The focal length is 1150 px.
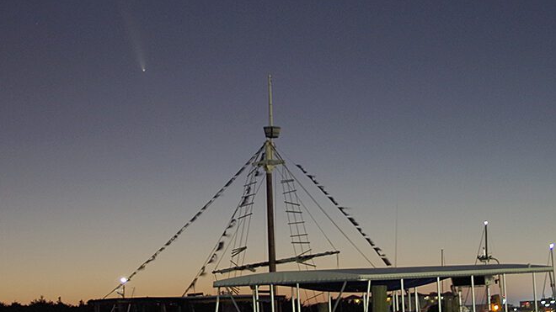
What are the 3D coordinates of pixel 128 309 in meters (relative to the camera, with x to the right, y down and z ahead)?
(-4.60, 4.74, 35.53)

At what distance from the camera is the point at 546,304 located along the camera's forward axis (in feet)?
91.9

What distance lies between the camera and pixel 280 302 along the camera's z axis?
35.6 m

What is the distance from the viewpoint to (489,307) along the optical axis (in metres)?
26.4

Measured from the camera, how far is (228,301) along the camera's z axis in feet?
119

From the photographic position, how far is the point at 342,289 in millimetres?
23151

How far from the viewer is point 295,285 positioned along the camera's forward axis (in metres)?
23.9

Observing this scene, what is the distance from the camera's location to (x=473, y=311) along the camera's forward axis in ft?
82.6

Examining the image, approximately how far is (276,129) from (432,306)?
954cm

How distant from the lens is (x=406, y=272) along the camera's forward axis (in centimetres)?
2308

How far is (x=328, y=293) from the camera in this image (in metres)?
25.2

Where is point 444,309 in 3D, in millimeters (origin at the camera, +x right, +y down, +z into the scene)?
(4179, 3873, 28787)

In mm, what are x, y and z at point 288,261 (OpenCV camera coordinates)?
(338, 3364, 36743)
